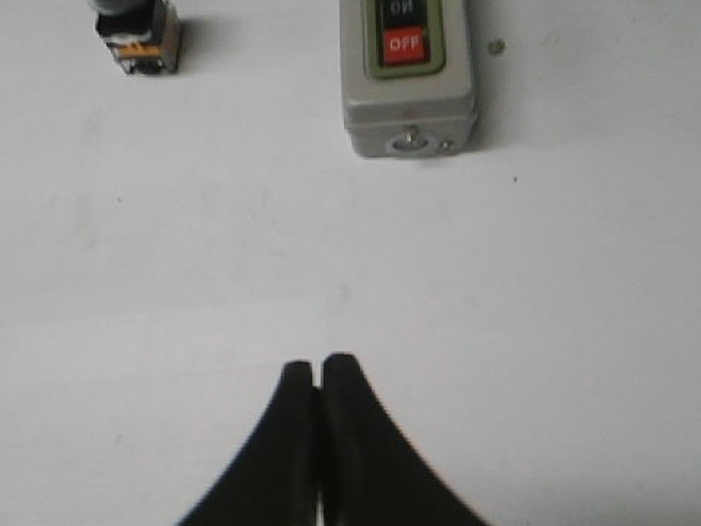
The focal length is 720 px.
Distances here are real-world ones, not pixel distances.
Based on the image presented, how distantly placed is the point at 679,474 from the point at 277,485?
254mm

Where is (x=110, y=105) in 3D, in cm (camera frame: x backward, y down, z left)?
(-37.6, -8.4, 12.9)

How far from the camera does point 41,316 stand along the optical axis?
335 millimetres

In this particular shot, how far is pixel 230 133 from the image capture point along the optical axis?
36.4 cm

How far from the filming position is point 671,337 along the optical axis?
1.006 feet

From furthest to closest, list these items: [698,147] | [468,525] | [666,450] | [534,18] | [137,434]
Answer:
[534,18], [698,147], [137,434], [666,450], [468,525]

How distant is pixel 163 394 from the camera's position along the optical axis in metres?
0.317

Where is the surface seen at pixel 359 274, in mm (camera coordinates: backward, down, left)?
(-330, 5, -4)

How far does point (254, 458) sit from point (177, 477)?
238mm

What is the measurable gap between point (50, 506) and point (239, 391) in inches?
3.57

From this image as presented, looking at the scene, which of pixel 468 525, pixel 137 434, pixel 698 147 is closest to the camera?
pixel 468 525

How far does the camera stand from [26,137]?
14.68 inches

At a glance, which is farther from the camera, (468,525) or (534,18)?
(534,18)

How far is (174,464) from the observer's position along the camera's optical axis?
306 millimetres

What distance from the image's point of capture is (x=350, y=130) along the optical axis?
32.6cm

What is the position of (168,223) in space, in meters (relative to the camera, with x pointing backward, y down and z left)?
(-0.348, -0.019, 0.089)

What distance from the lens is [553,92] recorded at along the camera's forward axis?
354mm

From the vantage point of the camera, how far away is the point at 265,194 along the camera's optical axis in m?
0.349

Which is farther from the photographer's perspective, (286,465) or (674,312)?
(674,312)

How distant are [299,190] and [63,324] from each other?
128 mm

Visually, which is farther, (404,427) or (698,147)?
(698,147)

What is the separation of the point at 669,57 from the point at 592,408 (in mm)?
178

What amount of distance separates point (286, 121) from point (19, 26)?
0.574ft
